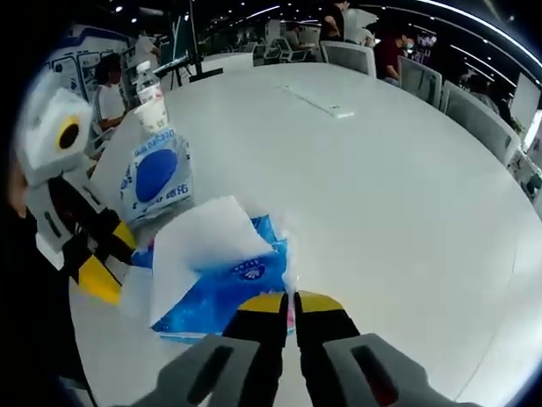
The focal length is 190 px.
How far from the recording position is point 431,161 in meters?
0.257

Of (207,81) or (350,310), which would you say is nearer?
(350,310)

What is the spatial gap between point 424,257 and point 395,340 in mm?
101

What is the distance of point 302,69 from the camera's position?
2.402ft

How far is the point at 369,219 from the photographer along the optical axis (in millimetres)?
190

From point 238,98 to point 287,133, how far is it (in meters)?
0.257

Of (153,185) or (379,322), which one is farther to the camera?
(153,185)

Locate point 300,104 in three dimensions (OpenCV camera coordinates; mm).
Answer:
(68, -243, 402)

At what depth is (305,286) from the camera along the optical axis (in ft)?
0.498

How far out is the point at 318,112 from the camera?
0.371 metres

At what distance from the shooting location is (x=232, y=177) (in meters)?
0.248

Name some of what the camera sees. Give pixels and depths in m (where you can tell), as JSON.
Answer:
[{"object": "white tissue", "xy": [205, 245]}, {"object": "flat white strip", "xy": [320, 102], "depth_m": 0.411}, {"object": "white table", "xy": [386, 188], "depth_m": 0.218}, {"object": "blue tissue pack", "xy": [228, 289]}, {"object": "water bottle", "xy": [145, 79]}, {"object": "paper cup", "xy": [154, 114], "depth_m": 0.285}]

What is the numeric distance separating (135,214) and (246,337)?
0.229 meters

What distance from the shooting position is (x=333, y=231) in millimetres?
185

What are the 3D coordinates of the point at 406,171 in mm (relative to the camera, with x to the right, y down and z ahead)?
(216, -53, 238)

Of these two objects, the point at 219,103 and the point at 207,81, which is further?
the point at 207,81

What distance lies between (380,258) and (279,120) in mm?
305

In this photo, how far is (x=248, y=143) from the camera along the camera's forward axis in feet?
0.974
